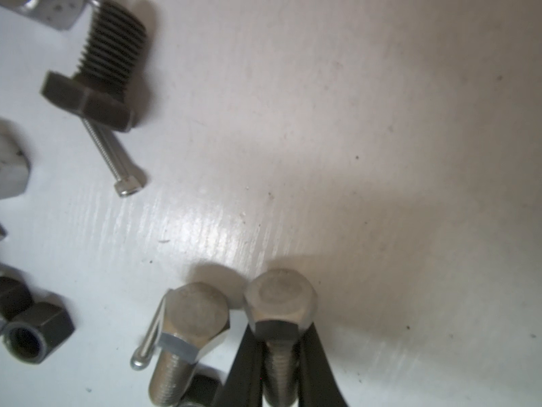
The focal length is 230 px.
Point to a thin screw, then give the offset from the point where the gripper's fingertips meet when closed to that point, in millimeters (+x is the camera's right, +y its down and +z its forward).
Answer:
[148, 338], offset (-57, 7, 8)

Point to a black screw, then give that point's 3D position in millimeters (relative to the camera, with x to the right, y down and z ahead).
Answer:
[102,77], at (-51, -36, 71)

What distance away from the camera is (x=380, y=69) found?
72mm

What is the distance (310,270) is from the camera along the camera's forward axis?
90mm

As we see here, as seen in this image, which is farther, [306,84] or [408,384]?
[408,384]

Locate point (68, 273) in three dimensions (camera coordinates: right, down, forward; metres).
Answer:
(-0.088, 0.029, 0.104)

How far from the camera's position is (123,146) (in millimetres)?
87

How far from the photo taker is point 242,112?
79mm

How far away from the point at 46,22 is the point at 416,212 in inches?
5.48

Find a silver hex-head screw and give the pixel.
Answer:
(280, 299)

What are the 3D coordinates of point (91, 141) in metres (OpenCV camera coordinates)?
(-0.067, -0.022, 0.089)

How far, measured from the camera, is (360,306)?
0.300 feet

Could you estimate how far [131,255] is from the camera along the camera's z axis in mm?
98

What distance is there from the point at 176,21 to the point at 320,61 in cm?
4.9

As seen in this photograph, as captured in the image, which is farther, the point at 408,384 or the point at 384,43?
the point at 408,384

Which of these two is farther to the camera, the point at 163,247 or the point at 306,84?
the point at 163,247

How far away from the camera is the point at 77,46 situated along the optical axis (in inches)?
3.23

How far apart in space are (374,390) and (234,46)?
140 mm

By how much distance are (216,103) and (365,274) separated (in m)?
0.081

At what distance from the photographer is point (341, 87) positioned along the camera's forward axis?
74mm
